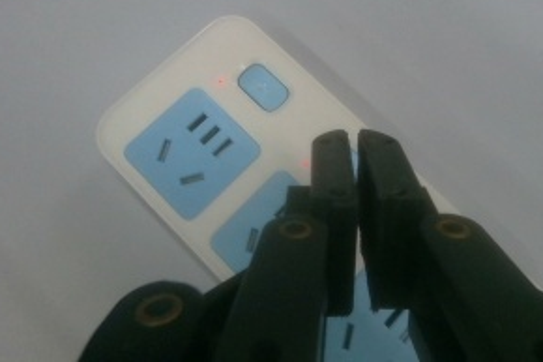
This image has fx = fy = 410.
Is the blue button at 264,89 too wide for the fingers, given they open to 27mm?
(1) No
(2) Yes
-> 1
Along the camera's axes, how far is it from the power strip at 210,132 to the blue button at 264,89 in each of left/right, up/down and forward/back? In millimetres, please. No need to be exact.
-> right: 18mm; up: 15mm; forward: 5mm
